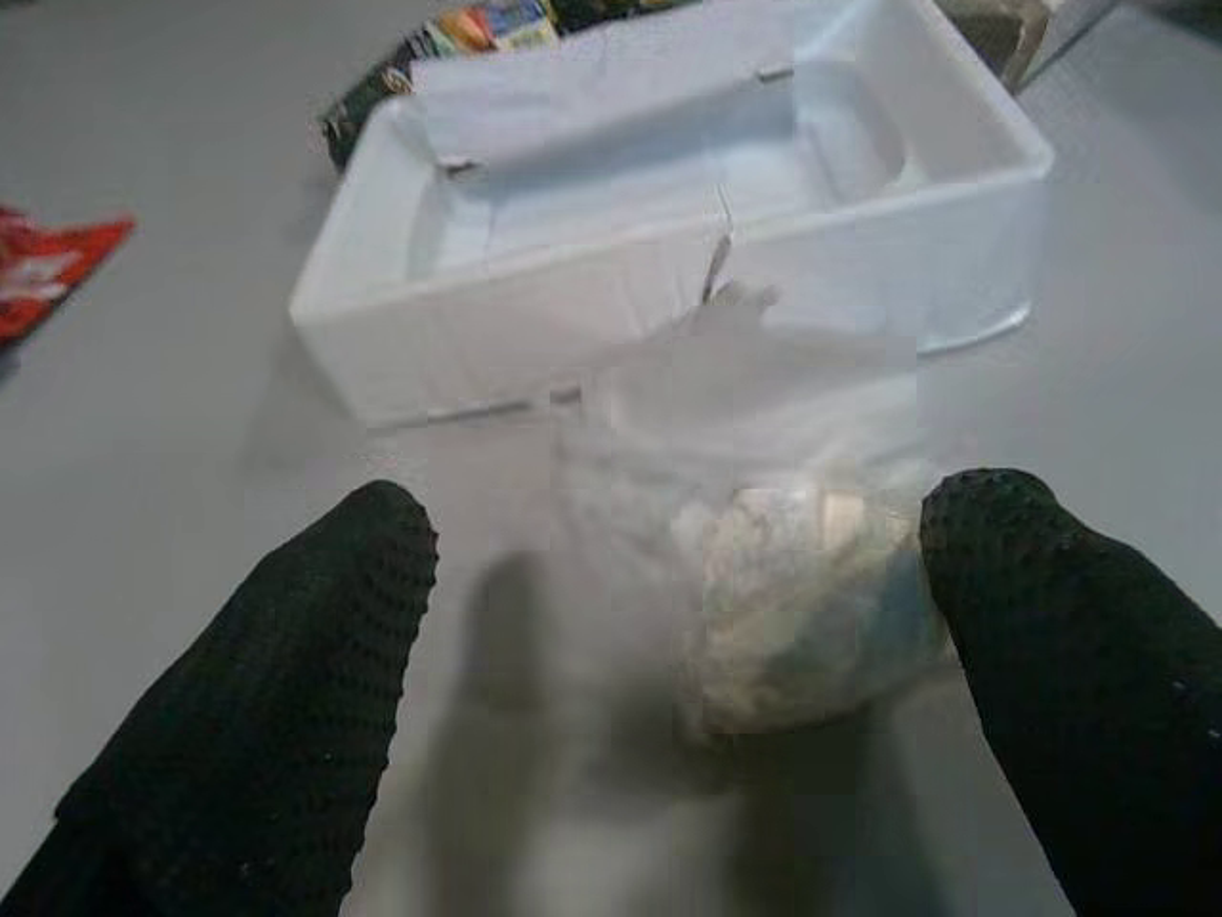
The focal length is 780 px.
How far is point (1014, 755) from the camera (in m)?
0.08
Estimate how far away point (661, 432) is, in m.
0.10
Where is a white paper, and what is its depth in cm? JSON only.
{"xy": [493, 106], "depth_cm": 20.3}
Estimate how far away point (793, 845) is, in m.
0.10
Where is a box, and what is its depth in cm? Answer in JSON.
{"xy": [569, 281], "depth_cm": 14.7}
